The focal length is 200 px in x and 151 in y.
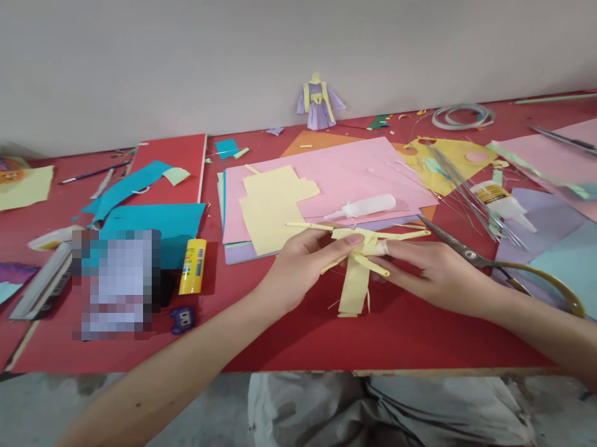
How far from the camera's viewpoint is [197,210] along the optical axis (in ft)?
1.134

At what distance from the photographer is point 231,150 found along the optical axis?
0.420 metres

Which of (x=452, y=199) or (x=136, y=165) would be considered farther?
(x=136, y=165)

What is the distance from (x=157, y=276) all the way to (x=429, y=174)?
17.81 inches

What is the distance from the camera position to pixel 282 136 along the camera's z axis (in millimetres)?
420

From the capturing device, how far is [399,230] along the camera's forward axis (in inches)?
10.78

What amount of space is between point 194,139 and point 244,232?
33.3 cm

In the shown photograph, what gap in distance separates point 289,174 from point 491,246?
32.7 centimetres

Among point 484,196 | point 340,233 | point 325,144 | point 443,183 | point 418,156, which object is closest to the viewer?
point 340,233

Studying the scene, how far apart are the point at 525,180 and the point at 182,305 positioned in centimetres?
55.2

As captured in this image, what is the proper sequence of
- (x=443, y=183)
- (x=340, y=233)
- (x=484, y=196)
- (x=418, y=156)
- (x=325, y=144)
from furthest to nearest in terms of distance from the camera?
(x=325, y=144), (x=418, y=156), (x=443, y=183), (x=484, y=196), (x=340, y=233)

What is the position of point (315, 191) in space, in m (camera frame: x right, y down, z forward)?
(0.029, -0.071, 0.321)

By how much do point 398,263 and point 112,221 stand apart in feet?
1.481

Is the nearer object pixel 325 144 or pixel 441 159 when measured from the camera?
pixel 441 159

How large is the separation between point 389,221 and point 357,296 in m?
0.149

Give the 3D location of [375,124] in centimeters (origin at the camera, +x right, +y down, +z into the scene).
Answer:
(16.0, -27.1, 39.3)

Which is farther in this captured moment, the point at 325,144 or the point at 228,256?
the point at 325,144

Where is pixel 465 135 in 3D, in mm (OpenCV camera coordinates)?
(307, -216, 344)

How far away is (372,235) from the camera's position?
0.597 feet

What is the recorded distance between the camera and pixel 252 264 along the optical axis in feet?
0.938

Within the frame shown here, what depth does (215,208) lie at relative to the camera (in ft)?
1.143

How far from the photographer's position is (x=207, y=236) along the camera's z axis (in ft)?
1.055

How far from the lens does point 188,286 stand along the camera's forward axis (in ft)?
0.870
